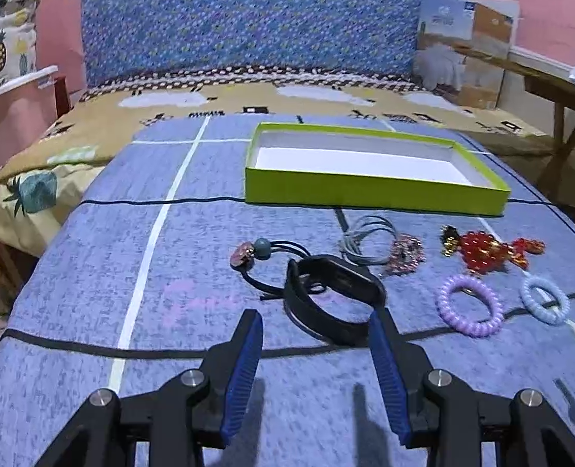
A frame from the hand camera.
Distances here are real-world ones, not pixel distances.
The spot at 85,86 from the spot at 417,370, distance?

approx. 168.8 cm

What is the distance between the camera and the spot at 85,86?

approx. 119.0 cm

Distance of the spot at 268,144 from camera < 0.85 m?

yes

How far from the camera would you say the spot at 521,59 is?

approx. 106.1 cm

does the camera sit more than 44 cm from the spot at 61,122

yes

